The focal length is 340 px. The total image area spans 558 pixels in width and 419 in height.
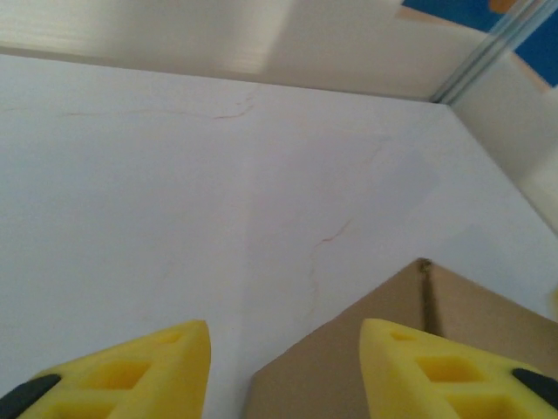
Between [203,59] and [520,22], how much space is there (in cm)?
54.2

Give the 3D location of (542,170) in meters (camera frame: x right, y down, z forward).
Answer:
(0.455, -0.066, 0.586)

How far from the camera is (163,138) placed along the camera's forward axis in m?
0.32

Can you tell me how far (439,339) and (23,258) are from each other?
24.0 centimetres

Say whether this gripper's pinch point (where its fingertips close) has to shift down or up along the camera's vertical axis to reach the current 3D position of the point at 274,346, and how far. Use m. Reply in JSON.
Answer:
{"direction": "down", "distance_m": 0.065}

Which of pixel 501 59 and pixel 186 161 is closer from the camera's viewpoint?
pixel 186 161

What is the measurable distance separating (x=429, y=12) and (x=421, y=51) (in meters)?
0.07

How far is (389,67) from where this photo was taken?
1.821 ft

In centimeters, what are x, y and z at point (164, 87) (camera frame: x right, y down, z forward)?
(-12.0, -12.7, 35.7)

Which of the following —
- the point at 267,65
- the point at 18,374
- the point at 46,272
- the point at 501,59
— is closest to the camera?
the point at 18,374

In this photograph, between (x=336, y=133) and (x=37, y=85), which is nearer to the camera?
(x=37, y=85)

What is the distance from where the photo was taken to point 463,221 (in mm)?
452

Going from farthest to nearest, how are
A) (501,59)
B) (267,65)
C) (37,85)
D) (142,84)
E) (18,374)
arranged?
(501,59), (267,65), (142,84), (37,85), (18,374)

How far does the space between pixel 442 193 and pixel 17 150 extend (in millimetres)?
473

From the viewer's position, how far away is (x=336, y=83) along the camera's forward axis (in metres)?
0.53

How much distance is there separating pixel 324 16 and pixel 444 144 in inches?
11.44

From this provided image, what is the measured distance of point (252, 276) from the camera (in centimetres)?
27.5

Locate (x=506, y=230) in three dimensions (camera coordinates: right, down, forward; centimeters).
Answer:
(32.5, 3.1, 48.7)

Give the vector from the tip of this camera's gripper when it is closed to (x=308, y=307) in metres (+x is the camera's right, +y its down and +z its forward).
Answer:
(0.022, 0.046, 0.186)

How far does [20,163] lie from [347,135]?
0.35 m

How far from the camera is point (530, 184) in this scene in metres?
0.60

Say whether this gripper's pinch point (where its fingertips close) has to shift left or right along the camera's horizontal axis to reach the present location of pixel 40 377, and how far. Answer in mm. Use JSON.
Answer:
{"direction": "left", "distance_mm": 47}

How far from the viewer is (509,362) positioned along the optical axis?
0.217 ft

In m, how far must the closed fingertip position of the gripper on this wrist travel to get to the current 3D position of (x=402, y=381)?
0.04

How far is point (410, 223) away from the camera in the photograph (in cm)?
40.1

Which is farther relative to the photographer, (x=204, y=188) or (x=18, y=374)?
(x=204, y=188)

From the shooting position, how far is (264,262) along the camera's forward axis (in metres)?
0.29
